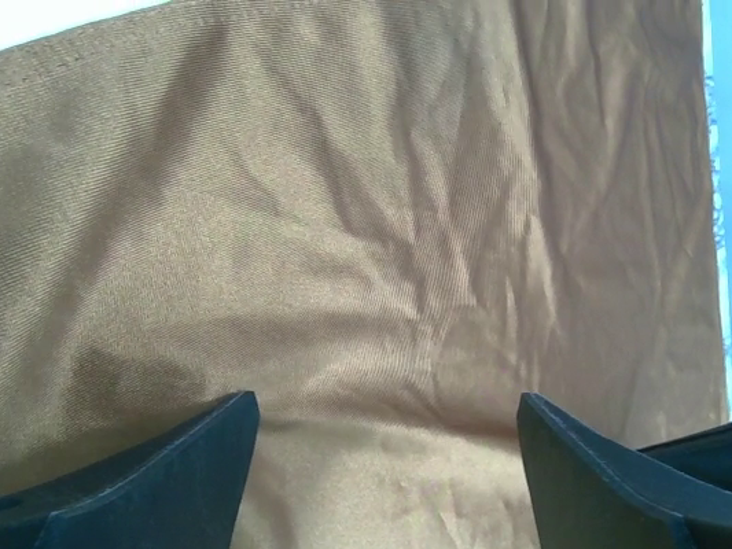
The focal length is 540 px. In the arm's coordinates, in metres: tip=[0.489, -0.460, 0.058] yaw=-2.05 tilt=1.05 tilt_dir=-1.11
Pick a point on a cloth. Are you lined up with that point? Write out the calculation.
Cloth: pixel (386, 216)
Going straight down, the gripper lands at: (323, 390)
Gap right in the picture ≈ 0.024 m
Gap up in the picture ≈ 0.055 m
Picture right, in the arm's axes = (cos(yaw), sin(yaw)) = (cos(-2.05), sin(-2.05)) = (-0.461, -0.887)
Picture up, in the arm's axes = (-sin(yaw), cos(yaw)) = (0.887, -0.461)
Move = gap right · picture right + gap up · picture up = 0.024 · (-0.461, -0.887) + 0.055 · (0.887, -0.461) = (0.038, -0.047) m
New position = tip + move = (0.489, -0.460) + (0.038, -0.047) = (0.527, -0.507) m
Length of the move = √(0.038² + (-0.047)²) = 0.060 m
Lined up (within 0.02 m)? 0.060 ≥ 0.02, so no
